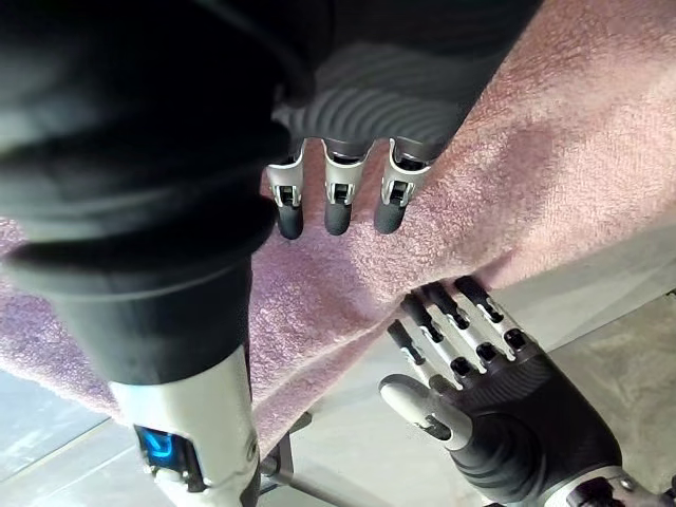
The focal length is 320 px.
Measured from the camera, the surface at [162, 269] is 2 inches away.
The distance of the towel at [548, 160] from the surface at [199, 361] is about 9 inches.
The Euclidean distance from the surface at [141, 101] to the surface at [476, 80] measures 3 inches.
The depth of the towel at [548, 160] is 8 inches.
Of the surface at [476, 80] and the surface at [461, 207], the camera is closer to the surface at [476, 80].
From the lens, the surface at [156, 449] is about 3 inches away.
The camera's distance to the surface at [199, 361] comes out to 3 inches.
